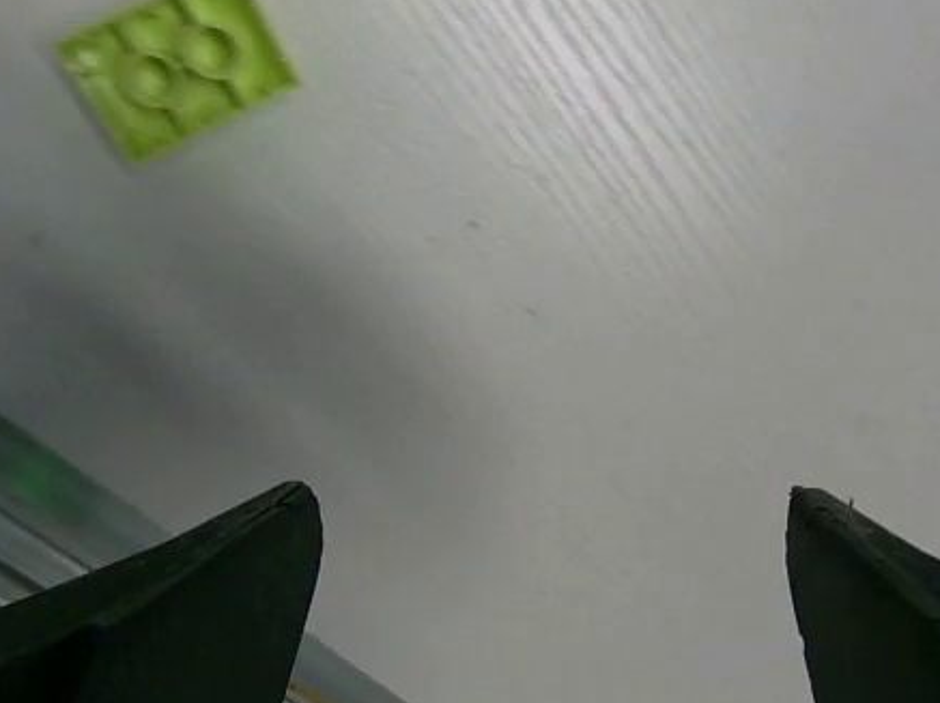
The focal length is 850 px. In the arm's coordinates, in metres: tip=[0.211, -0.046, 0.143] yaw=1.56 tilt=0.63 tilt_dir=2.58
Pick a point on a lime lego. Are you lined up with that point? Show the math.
Lime lego: pixel (177, 63)
Going straight down, the gripper lands at: (416, 323)
Gap right in the image: about -0.057 m
Gap up in the image: about 0.075 m
Image right, in the arm's axes = (cos(yaw), sin(yaw)) = (cos(1.56), sin(1.56)) = (0.011, 1.000)
Image up, in the arm's axes = (-sin(yaw), cos(yaw)) = (-1.000, 0.011)
Move = gap right * image right + gap up * image up = -0.057 * (0.011, 1.000) + 0.075 * (-1.000, 0.011) = (-0.076, -0.056) m
New position = tip + move = (0.211, -0.046) + (-0.076, -0.056) = (0.135, -0.102) m
Length of the move = sqrt((-0.076)^2 + (-0.056)^2) = 0.094 m
Lined up (within 0.02 m)? 0.094 >= 0.02, so no
